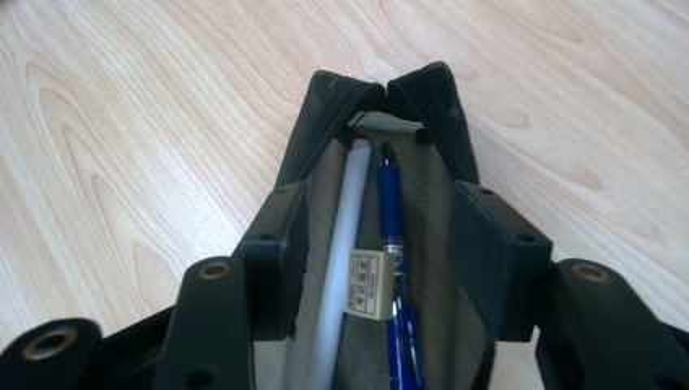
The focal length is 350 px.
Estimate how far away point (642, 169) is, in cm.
18.7
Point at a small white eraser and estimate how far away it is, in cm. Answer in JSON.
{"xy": [371, 264], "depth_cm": 17.6}
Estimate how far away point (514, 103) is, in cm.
20.6
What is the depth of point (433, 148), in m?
0.20
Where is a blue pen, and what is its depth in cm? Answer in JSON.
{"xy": [403, 343], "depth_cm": 17.4}
